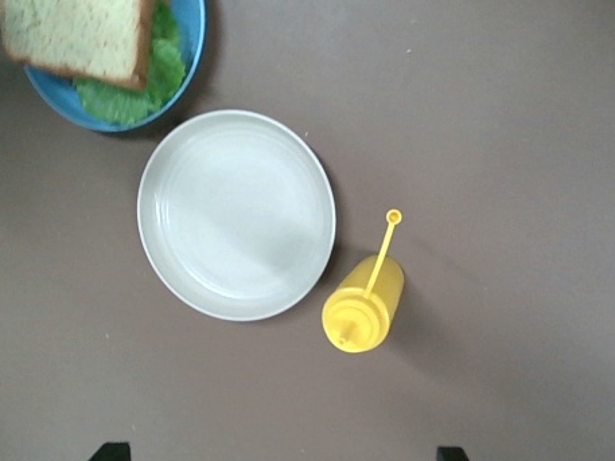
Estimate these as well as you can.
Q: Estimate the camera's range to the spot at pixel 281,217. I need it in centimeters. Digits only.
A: 50.2
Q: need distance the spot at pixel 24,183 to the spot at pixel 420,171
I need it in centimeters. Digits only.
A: 42.1
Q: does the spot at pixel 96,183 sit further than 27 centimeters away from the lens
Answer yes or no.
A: Yes.
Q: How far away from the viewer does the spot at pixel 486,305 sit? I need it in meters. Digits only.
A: 0.471
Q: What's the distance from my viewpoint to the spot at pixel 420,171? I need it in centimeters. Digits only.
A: 47.0
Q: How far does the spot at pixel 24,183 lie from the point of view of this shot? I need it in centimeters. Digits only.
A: 57.5
